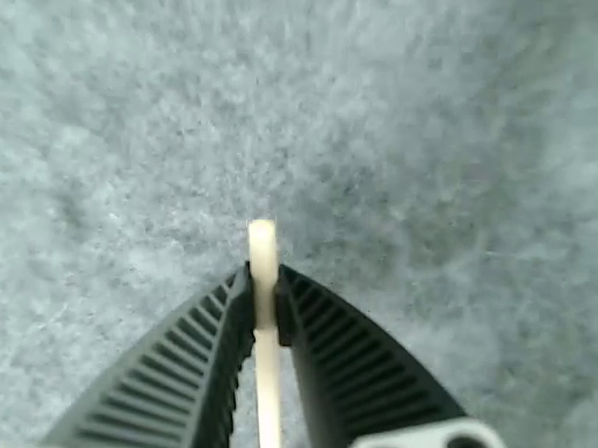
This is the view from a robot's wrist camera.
> Depth reading at the spot at (442, 114) (cm)? Just the number.
12.7
> For this image, determine the depth of the spot at (352, 289). [cm] Just the number.
14.5
> If you measured from the camera, would the spot at (544, 395) or the spot at (501, 110) be closer?
spot at (501, 110)
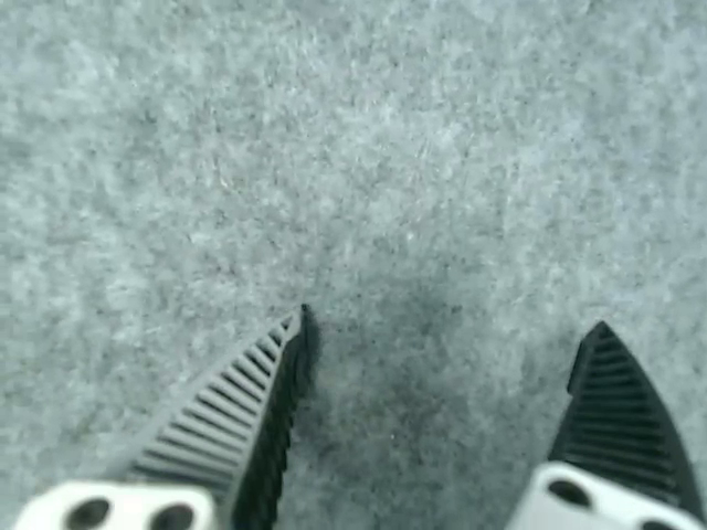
> Depth reading at the spot at (654, 489) (cm)? Just the number.
9.1
> For this image, determine the depth of the spot at (319, 421). [cm] Just the number.
14.0
> If you measured from the camera, would the spot at (451, 448) or the spot at (625, 497) be closer?
spot at (625, 497)
